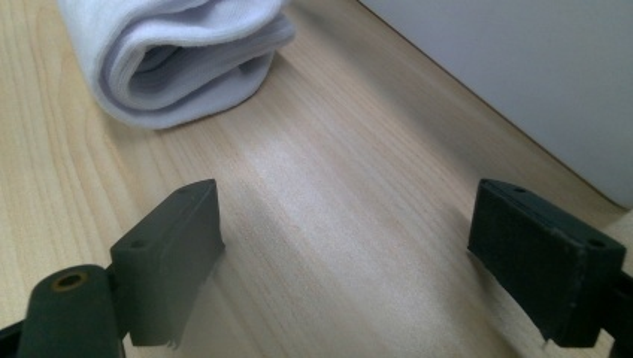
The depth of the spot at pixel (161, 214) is 69 mm.
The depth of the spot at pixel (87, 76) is 100 mm.
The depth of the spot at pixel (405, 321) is 91 mm.
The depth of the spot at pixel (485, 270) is 98 mm.
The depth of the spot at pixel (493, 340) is 89 mm.
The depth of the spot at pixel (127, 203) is 109 mm.
